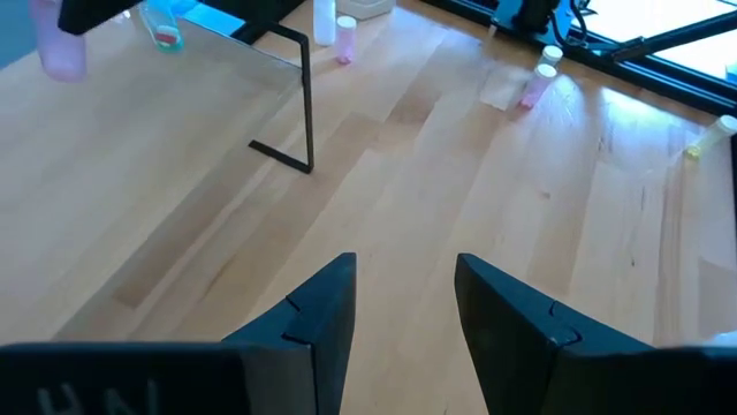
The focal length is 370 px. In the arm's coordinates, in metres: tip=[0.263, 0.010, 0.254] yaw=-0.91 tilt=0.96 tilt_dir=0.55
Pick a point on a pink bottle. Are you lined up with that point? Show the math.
Pink bottle: at (62, 52)
Spot straight below the gripper: (337, 403)
Gap right in the image ≈ -0.198 m
Gap up in the image ≈ 0.169 m
Image right, in the arm's axes = (cos(yaw), sin(yaw)) = (cos(-0.91), sin(-0.91)) = (0.614, -0.790)
Image up, in the arm's axes = (-sin(yaw), cos(yaw)) = (0.790, 0.614)
Move = gap right × image right + gap up × image up = -0.198 × (0.614, -0.790) + 0.169 × (0.790, 0.614) = (0.012, 0.260) m
New position = tip + move = (0.263, 0.010) + (0.012, 0.260) = (0.275, 0.270) m
Length of the move = √(0.012² + 0.260²) = 0.260 m
Lined up (within 0.02 m)? 0.260 ≥ 0.02, so no
